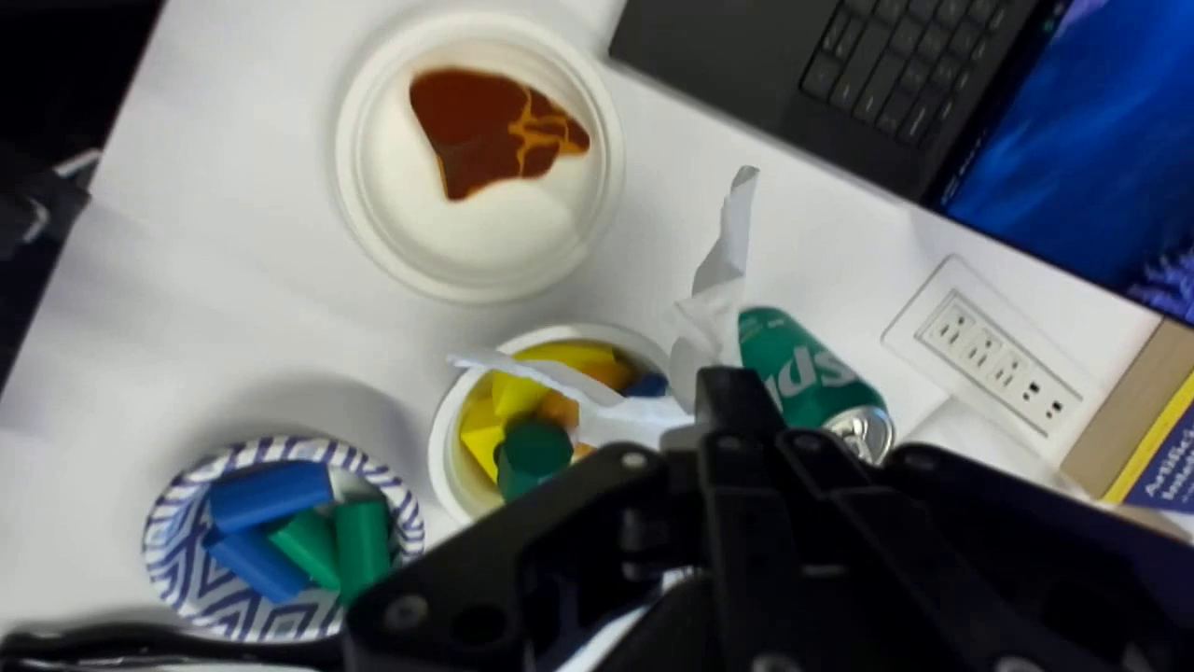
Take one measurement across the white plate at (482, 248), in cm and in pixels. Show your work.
Actual span ≈ 15.6 cm
Edge pixels: (334, 156), (623, 156)
Span in pixels = 623 − 334 = 289 px
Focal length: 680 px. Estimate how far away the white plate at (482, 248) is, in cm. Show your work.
Distance from the camera = focal length × actual span ÷ span in pixels = 680 × 15.6 ÷ 289 = 36.7 cm
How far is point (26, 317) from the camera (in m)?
0.349
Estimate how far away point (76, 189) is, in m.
0.265
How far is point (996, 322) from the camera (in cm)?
52.5
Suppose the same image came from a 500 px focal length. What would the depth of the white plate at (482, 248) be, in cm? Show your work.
Distance from the camera = focal length × actual span ÷ span in pixels = 500 × 15.6 ÷ 289 = 27.0 cm
